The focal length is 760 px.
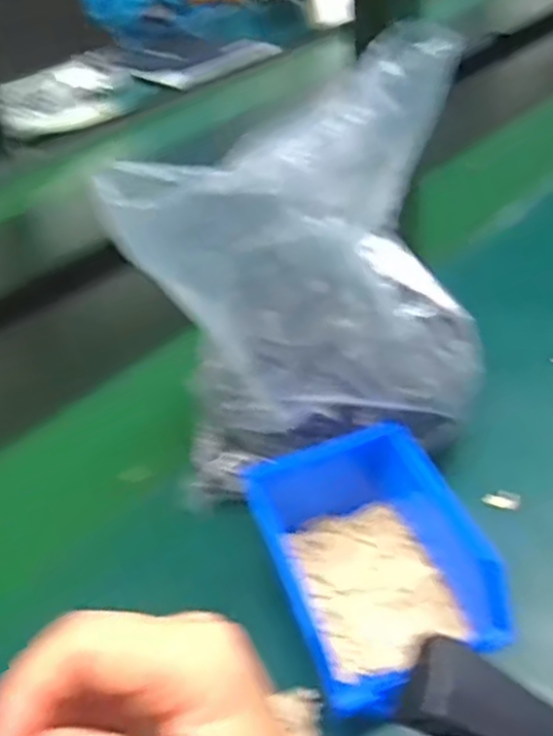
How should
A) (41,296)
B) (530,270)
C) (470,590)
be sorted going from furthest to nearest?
(41,296)
(530,270)
(470,590)

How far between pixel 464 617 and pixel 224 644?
10.65 inches

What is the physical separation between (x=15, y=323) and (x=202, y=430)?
456 millimetres

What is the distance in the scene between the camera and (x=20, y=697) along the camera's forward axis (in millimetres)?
212

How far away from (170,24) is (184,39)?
4.5cm

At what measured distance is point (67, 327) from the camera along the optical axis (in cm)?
92.2

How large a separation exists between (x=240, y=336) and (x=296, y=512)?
0.404 ft

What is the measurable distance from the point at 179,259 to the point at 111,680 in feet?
1.124

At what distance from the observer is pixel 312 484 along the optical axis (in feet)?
1.640

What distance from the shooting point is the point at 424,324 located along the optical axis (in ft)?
1.617

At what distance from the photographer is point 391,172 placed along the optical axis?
49.7 centimetres

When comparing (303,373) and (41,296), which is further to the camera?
(41,296)

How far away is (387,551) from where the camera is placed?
1.587 feet

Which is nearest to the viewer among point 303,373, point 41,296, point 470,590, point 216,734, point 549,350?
point 216,734

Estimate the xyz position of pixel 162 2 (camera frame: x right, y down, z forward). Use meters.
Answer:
(-0.238, -0.760, 1.537)

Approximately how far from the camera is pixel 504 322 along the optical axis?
0.668m

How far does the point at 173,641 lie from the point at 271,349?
30.4cm

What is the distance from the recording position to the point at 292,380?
1.639ft

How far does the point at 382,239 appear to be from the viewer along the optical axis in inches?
20.48

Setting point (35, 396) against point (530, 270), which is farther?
point (35, 396)

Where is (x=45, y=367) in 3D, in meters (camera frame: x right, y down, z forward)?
(-0.285, -0.001, 0.934)

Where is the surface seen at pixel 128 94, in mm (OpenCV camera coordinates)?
(-254, -468, 1275)

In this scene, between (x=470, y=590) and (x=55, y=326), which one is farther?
(x=55, y=326)
